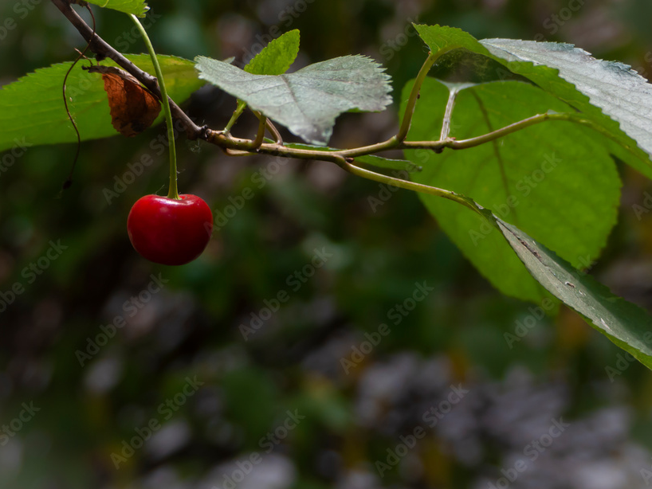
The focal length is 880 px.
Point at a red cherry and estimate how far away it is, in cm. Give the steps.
Pixel: (170, 228)
Endpoints: (127, 228), (212, 228)
Size in the image = 212 - 127 = 85 px
Physical size ≈ 2.0 cm
Distance = focal length · physical size / size in the image = 880 · 2.0 / 85 = 20.7 cm
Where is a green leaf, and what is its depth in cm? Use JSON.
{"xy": [48, 111], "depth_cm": 20.9}
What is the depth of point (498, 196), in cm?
24.0
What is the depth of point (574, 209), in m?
0.232
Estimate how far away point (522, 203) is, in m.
0.239
